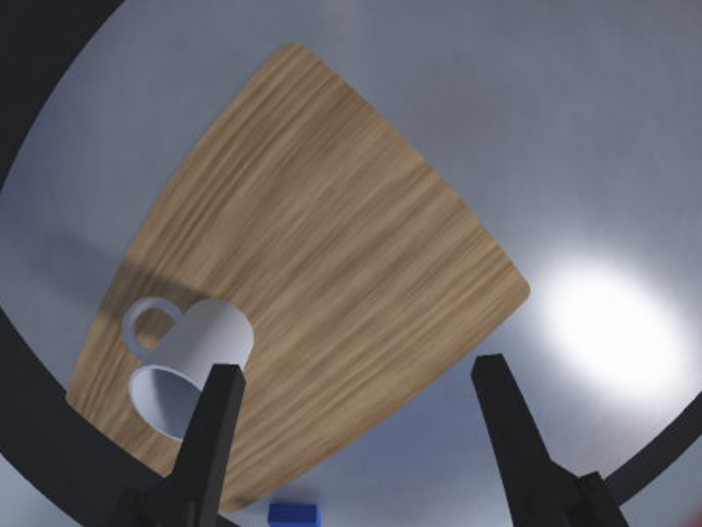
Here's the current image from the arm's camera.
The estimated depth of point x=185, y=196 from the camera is 25.9 cm.
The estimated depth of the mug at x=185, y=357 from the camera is 20.1 cm.
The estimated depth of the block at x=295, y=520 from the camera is 36.7 cm.
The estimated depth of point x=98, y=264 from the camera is 27.6 cm.
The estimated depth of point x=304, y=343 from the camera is 30.5 cm.
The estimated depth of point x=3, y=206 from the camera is 24.7 cm.
